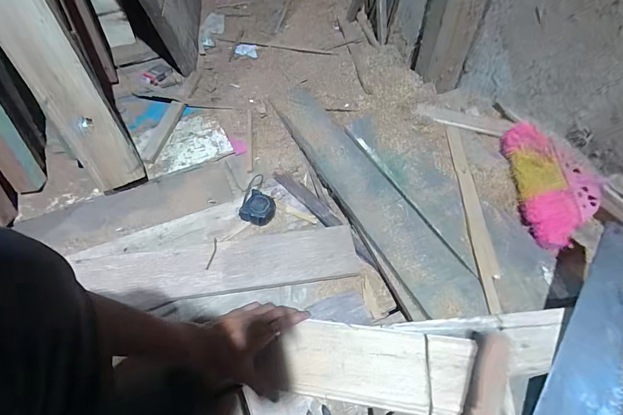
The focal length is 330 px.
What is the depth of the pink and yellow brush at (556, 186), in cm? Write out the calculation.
Edges: (500, 137), (592, 217)
Physical span parallel to the image plane: about 24.1 cm
Apparent span = sqrt((592 - 500)^2 + (217 - 137)^2) = 122 px
Depth = focal length * physical span / apparent span = 330 * 24.1 / 122 = 65.2 cm
